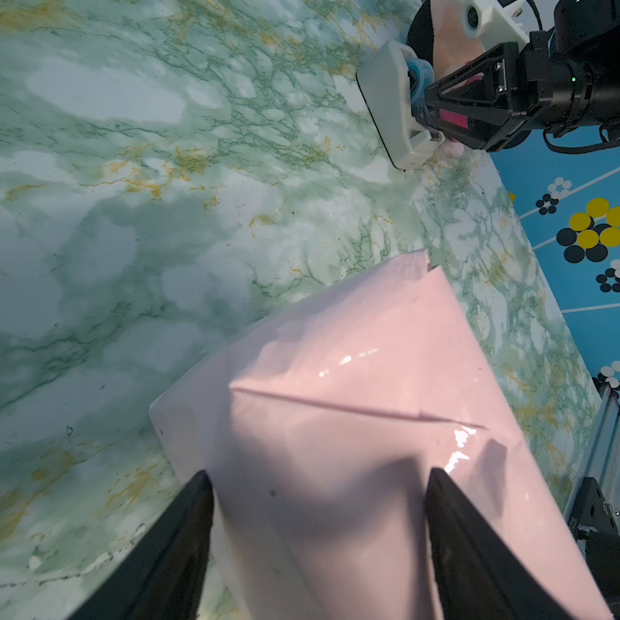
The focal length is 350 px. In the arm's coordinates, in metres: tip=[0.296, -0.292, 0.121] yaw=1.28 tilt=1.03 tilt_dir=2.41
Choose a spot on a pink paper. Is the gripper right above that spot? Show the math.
Pink paper: at (352, 394)
Where the gripper would land: (313, 488)
Gap right in the picture ≈ -0.002 m
Gap up in the picture ≈ 0.020 m
Picture right, in the arm's axes = (cos(yaw), sin(yaw)) = (cos(1.28), sin(1.28)) = (0.287, 0.958)
Picture up, in the arm's axes = (-sin(yaw), cos(yaw)) = (-0.958, 0.287)
Move = gap right × picture right + gap up × picture up = -0.002 × (0.287, 0.958) + 0.020 × (-0.958, 0.287) = (-0.020, 0.004) m
New position = tip + move = (0.296, -0.292) + (-0.020, 0.004) = (0.276, -0.288) m
Distance to move = √((-0.020)² + 0.004²) = 0.02040 m
Lined up (within 0.02 m)? 0.02040 ≥ 0.02, so no
